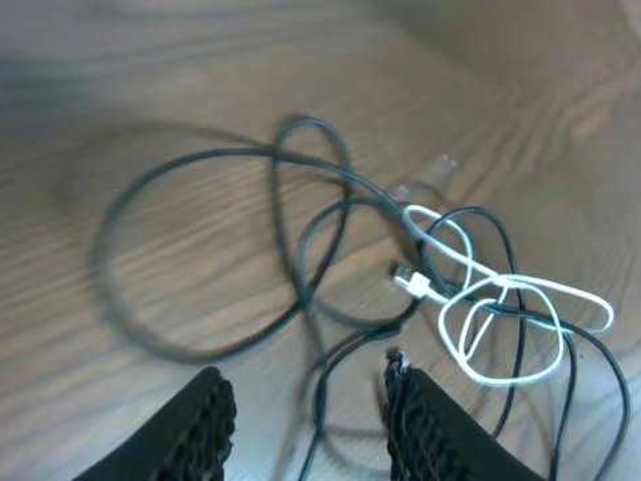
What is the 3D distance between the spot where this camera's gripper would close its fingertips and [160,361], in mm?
186

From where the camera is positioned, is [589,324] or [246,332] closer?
[246,332]

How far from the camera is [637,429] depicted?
426mm

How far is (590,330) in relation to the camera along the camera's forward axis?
1.407 feet

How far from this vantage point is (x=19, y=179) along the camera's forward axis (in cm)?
24.2

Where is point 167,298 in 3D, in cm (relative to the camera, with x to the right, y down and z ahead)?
(-9.3, 3.5, 26.2)

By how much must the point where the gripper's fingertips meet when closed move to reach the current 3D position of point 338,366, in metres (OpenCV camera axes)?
(0.014, 0.054, 0.206)

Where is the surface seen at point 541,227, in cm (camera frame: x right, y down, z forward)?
(22.0, -1.2, 43.2)

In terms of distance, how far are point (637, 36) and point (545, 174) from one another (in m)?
0.361

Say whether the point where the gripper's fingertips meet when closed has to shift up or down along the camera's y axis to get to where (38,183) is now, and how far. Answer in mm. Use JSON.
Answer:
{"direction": "up", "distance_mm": 66}

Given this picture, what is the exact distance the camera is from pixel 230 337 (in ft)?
0.897

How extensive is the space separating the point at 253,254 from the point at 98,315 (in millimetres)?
100

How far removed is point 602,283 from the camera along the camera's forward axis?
456 millimetres

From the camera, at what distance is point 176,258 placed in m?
0.270

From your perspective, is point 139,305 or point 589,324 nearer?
point 139,305

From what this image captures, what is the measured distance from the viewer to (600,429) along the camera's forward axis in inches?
15.84

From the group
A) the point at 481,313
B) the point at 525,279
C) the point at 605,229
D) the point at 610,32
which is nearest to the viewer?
the point at 481,313

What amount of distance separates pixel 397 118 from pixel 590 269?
0.265m

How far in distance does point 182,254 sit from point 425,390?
218mm

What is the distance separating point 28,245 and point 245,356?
0.139 metres

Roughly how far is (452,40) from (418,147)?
14.2 centimetres

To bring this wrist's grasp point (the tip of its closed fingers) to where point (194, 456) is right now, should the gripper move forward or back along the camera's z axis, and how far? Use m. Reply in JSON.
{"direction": "back", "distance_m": 0.019}

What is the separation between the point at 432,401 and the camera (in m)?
0.079

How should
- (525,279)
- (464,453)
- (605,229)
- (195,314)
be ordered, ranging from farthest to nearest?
1. (605,229)
2. (525,279)
3. (195,314)
4. (464,453)

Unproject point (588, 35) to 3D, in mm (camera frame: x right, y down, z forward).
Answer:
(352, -269, 568)

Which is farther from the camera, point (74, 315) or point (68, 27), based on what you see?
point (68, 27)

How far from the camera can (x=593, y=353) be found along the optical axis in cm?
42.3
